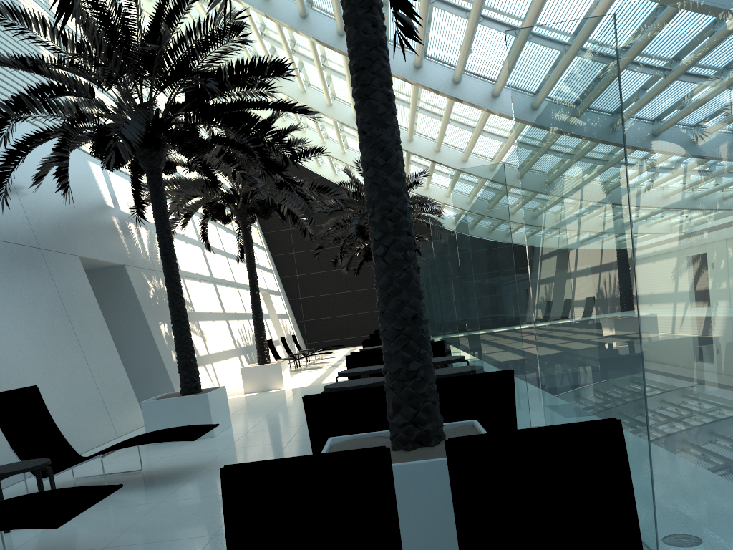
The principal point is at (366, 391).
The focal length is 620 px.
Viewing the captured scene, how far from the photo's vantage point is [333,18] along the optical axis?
1449 cm

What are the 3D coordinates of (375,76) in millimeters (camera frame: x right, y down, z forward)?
(50, -1747, 3463)

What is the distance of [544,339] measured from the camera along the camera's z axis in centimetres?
309

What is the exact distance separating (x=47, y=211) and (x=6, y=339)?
3.44 meters

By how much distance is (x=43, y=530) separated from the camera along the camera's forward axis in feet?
17.3

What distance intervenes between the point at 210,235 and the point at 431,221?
14.8 metres

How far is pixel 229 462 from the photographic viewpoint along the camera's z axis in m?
7.06

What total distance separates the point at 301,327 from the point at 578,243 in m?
31.5

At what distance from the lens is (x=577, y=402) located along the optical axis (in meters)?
3.12

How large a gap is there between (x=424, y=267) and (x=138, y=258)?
6.86 m

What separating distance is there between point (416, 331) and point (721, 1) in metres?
2.00

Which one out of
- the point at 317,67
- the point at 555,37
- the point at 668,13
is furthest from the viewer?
the point at 317,67

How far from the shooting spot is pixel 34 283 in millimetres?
9508

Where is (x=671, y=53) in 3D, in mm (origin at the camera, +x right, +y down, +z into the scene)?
(1181, -1306, 2414)

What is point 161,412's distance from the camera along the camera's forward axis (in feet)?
29.7

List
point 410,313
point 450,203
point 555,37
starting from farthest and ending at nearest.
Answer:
point 450,203
point 410,313
point 555,37

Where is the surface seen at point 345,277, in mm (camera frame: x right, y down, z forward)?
(-1137, -6121, 33616)

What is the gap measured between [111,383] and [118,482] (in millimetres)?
4466

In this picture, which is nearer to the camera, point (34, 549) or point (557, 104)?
point (557, 104)

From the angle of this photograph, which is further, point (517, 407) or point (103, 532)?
point (517, 407)

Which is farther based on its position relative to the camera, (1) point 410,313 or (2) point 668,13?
(1) point 410,313

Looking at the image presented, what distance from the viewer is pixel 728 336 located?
227 cm

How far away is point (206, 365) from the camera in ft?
53.2
